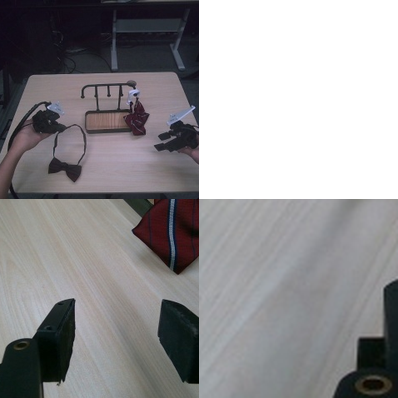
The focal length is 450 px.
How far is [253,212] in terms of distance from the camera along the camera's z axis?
216mm

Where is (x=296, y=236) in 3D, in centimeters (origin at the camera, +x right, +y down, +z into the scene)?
(0.0, -2.9, 20.9)

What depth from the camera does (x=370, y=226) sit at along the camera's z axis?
0.203 m

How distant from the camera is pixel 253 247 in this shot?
8.37 inches

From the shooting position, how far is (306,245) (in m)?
0.208

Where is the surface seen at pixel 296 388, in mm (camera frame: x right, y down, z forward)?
(0, 39, 198)

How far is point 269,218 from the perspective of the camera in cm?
21.4

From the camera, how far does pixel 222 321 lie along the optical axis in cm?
21.0

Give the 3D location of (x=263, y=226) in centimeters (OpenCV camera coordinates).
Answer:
(-1.5, -3.4, 21.3)

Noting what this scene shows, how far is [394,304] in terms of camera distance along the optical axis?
105 mm

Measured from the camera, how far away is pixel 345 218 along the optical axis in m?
0.206

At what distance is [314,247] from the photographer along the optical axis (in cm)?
20.7
